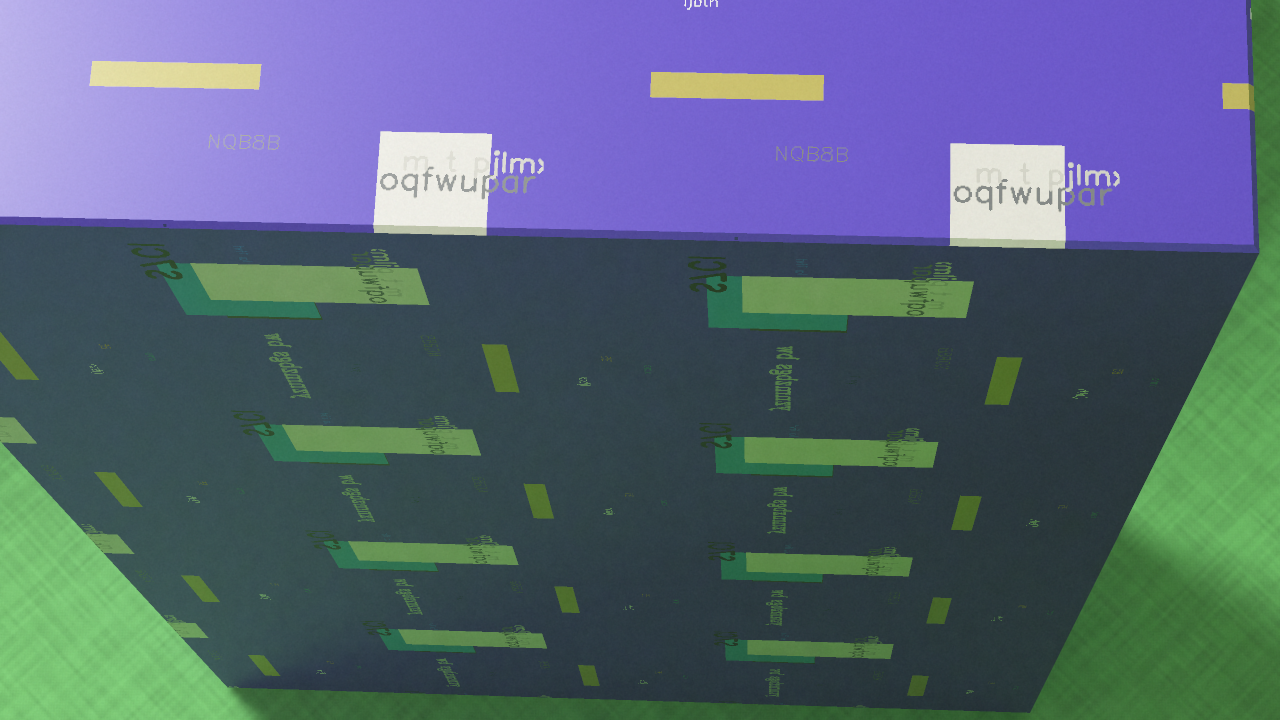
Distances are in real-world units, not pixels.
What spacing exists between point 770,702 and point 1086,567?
146 mm

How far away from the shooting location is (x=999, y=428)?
41.3 centimetres

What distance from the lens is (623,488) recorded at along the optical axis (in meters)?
0.454

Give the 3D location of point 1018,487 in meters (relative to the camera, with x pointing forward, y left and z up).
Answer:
(0.444, -0.062, -0.021)

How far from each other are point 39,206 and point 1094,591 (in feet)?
1.138

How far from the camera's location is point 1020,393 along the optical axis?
0.397 meters

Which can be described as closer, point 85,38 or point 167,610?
point 85,38

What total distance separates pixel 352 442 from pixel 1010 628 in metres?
0.166

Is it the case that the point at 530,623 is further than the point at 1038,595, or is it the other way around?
the point at 530,623

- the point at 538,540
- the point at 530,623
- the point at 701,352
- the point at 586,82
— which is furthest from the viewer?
the point at 530,623

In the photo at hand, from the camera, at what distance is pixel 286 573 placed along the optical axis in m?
0.522

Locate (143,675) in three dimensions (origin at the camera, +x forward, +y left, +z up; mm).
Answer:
(635, 116, -74)

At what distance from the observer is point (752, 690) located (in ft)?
2.005

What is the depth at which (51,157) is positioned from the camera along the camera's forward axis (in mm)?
349

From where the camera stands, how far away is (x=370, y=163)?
0.347m

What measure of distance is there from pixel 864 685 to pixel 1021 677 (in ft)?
0.118

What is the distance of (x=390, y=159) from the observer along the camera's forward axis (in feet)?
1.137

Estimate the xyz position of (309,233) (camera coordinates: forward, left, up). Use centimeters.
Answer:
(34.5, 4.2, 1.6)

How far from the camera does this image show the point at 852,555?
0.491m

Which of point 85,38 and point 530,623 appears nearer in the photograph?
point 85,38

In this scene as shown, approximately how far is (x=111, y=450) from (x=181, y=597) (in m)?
0.106

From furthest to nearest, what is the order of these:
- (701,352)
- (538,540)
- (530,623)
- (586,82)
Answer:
(530,623) > (538,540) > (701,352) > (586,82)
